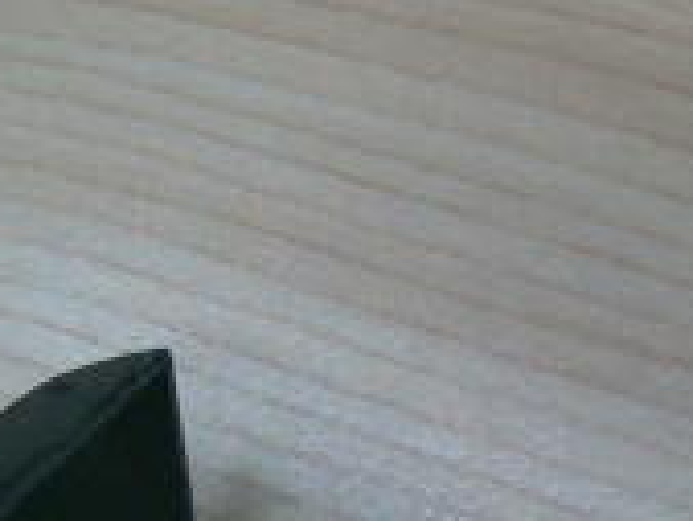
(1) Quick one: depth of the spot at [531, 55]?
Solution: 12.7 cm
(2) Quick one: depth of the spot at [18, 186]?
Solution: 13.1 cm
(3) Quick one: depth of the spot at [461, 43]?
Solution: 13.1 cm
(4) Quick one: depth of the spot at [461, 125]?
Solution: 12.4 cm
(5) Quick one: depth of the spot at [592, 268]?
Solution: 10.9 cm
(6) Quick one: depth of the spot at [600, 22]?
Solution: 12.8 cm
